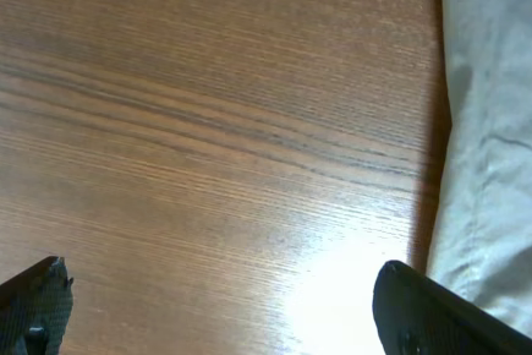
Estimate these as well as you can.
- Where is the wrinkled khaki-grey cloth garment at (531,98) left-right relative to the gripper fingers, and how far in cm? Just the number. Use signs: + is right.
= 17
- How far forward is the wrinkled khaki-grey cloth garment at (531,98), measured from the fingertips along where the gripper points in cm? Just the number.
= 14
